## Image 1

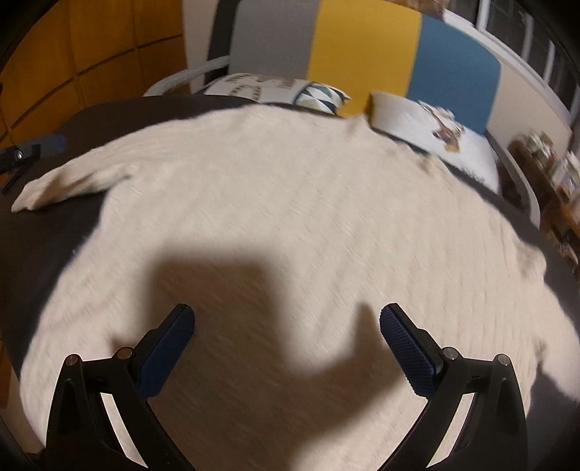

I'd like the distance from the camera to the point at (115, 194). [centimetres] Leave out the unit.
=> 16.1
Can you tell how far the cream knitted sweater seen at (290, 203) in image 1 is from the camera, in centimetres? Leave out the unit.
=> 17.2
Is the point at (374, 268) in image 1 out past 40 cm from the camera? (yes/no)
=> No.
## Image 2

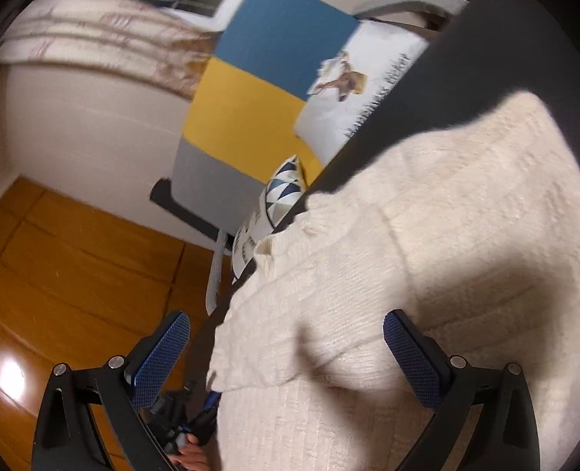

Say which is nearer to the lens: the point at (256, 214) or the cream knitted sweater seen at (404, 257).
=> cream knitted sweater seen at (404, 257)
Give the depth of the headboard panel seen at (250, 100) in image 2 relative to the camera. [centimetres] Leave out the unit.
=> 73.6
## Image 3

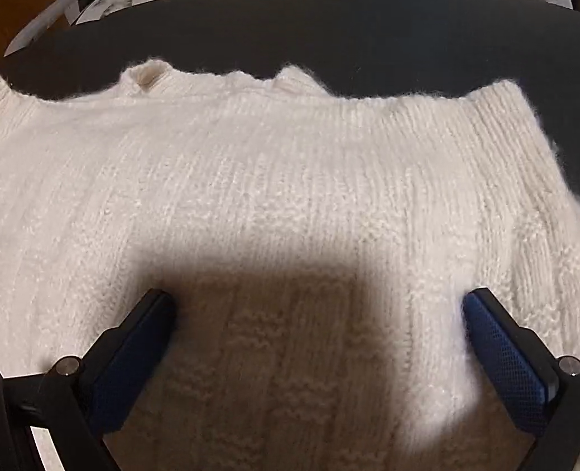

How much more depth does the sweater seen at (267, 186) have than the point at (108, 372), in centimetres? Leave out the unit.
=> 5.4
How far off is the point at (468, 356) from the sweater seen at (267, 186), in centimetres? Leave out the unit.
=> 9.0
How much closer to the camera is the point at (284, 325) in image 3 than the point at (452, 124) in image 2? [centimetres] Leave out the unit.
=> 3.6
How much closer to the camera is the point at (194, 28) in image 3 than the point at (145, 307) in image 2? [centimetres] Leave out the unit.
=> 89.4
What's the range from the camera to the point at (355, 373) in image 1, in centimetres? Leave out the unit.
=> 10.5
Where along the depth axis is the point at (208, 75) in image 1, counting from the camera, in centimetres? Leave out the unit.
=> 80.6
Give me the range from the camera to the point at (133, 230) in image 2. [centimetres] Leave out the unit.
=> 143.2
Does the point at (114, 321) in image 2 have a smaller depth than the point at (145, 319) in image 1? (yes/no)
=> No.
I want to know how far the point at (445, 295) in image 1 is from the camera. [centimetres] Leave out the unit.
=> 13.4
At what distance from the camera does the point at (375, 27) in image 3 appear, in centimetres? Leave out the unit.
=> 22.2
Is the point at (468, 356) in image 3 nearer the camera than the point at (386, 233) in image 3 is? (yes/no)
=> Yes.
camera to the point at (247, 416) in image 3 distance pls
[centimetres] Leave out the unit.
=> 8.8
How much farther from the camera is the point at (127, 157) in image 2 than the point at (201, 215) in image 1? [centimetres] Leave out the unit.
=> 95.5
